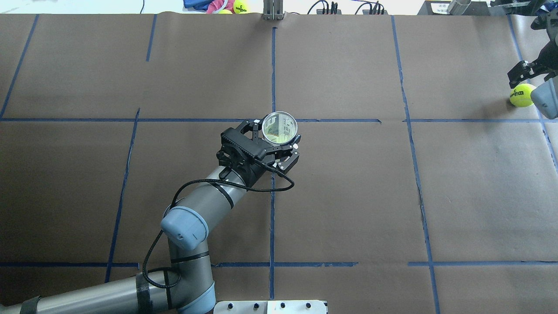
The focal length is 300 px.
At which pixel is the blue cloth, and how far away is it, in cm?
(199, 5), 116.6 cm
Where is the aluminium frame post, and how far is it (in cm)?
(273, 9), 99.2 cm
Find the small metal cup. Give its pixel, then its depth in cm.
(456, 7), 107.5 cm
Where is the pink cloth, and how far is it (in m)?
(214, 6), 1.161 m
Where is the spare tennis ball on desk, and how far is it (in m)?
(240, 7), 1.119 m
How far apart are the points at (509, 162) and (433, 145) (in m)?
0.22
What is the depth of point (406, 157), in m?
0.86
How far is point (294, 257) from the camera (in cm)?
76.3
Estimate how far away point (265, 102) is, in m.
0.92
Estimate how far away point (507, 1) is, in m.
1.18
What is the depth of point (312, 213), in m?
0.80
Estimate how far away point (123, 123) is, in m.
0.89
